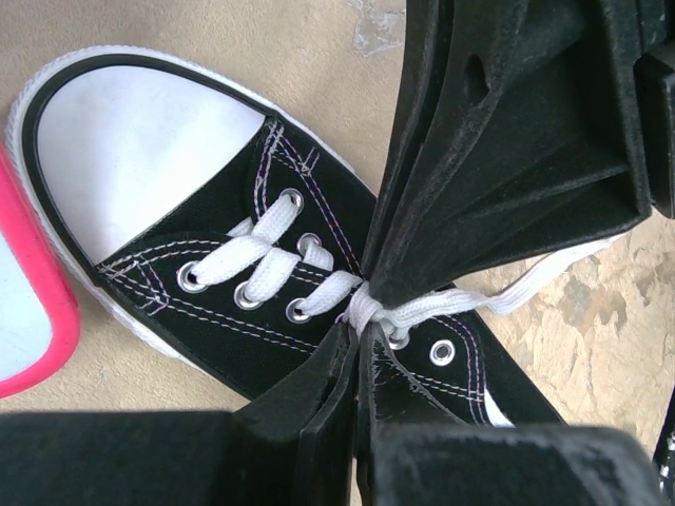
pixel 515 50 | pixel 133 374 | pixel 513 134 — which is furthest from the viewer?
pixel 133 374

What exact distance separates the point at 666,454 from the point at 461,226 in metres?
0.214

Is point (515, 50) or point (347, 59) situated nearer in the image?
point (515, 50)

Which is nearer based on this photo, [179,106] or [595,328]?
[179,106]

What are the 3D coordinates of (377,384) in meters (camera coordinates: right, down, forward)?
(0.008, 0.026, 0.090)

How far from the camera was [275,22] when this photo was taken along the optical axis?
195 mm

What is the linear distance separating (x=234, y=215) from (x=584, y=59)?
0.103 meters

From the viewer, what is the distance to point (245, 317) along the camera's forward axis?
0.467ft

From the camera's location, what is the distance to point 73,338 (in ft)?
0.394

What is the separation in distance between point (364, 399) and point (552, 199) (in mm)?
77

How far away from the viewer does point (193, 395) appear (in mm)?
166

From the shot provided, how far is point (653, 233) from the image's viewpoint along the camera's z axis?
0.812ft

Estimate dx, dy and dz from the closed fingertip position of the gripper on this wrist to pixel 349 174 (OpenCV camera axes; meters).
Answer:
(-0.003, -0.055, 0.020)

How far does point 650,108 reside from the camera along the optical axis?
0.082 metres

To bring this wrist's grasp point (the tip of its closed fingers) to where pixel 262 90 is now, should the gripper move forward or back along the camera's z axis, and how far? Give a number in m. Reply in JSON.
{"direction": "forward", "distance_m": 0.041}

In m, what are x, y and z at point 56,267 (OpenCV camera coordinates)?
(-0.063, 0.003, 0.109)

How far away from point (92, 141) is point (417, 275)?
0.098 m

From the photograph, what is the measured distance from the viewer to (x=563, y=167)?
0.346ft

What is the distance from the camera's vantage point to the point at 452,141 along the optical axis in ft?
0.309

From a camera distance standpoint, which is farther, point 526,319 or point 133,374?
point 526,319

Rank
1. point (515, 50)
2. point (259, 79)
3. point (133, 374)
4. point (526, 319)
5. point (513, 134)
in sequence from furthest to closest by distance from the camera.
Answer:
1. point (526, 319)
2. point (259, 79)
3. point (133, 374)
4. point (513, 134)
5. point (515, 50)

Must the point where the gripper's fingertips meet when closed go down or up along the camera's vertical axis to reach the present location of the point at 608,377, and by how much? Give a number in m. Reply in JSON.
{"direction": "down", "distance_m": 0.039}

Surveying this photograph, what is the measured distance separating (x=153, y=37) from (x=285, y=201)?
89mm

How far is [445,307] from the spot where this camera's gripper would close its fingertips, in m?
0.033

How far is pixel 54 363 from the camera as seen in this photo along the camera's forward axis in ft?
0.406

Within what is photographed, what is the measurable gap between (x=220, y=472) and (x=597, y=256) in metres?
0.249

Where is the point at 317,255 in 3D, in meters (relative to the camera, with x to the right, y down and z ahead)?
(-0.006, 0.001, 0.148)
